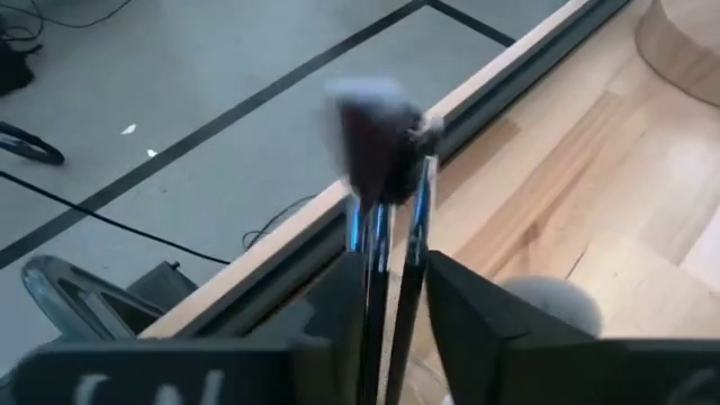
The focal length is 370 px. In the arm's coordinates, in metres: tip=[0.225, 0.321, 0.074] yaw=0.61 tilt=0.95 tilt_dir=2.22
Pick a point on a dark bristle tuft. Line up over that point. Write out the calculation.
Dark bristle tuft: pixel (375, 142)
Spot straight below the gripper: (396, 269)
Offset right in the picture ≈ -0.005 m
Offset up in the picture ≈ 0.016 m
Picture right, in the arm's axes = (cos(yaw), sin(yaw)) = (cos(0.61), sin(0.61)) = (0.820, 0.573)
Picture up, in the arm's axes = (-sin(yaw), cos(yaw)) = (-0.573, 0.820)
Move = offset right * picture right + offset up * picture up = -0.005 * (0.820, 0.573) + 0.016 * (-0.573, 0.820) = (-0.013, 0.010) m
Target = tip + move = (0.225, 0.321) + (-0.013, 0.010) = (0.212, 0.331) m
Distance to move = sqrt((-0.013)^2 + 0.010^2) = 0.016 m
Lined up already (within 0.02 m)? 0.016 < 0.02, so yes
